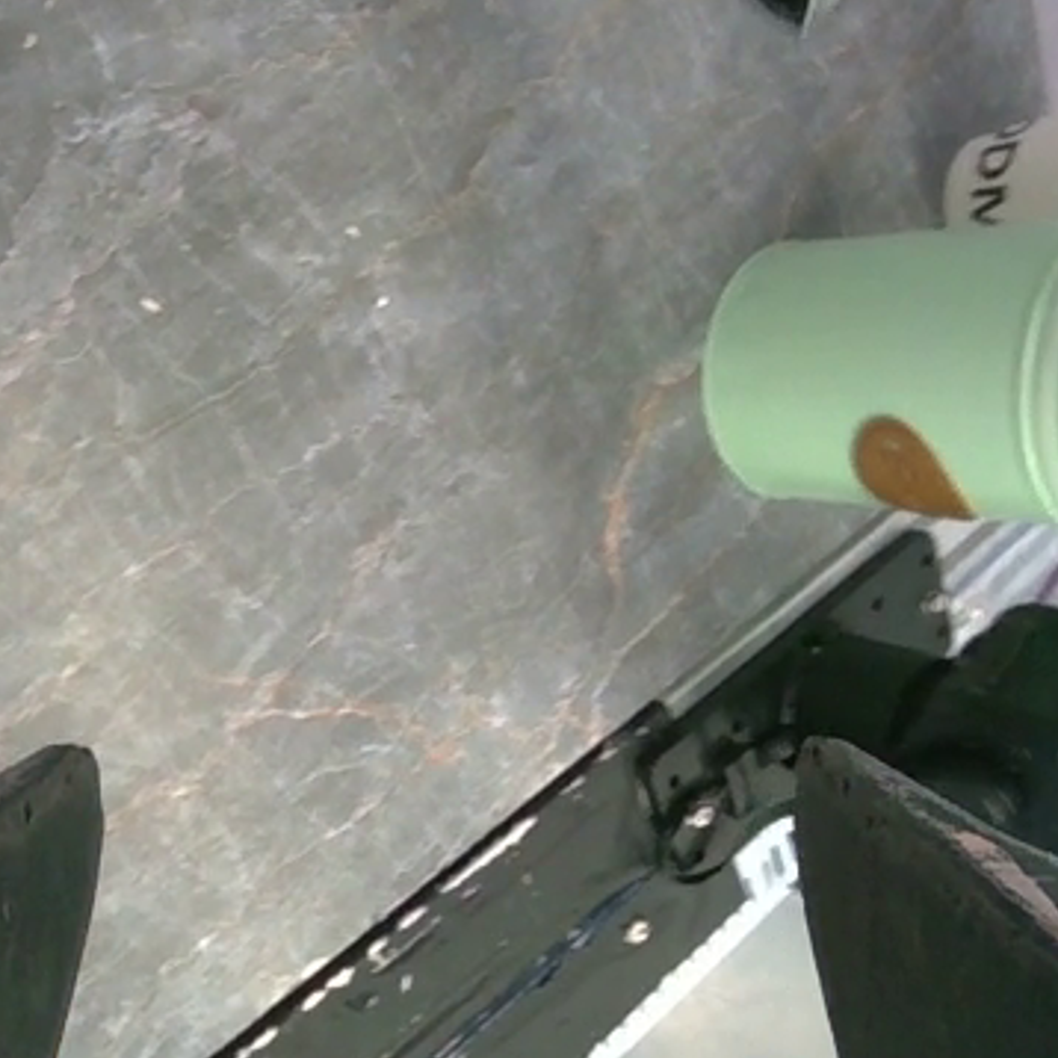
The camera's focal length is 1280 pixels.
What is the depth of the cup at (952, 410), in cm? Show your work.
Real span ≈ 10.2 cm
Endpoints: (934, 230), (964, 515)
Apparent span = sqrt((964 - 934)^2 + (515 - 230)^2) = 287 px
Distance from the camera = focal length * real span / apparent span = 1280 * 10.2 / 287 = 45.5 cm
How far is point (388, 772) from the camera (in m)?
0.45
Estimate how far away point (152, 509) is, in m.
0.38
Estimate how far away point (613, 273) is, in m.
0.47
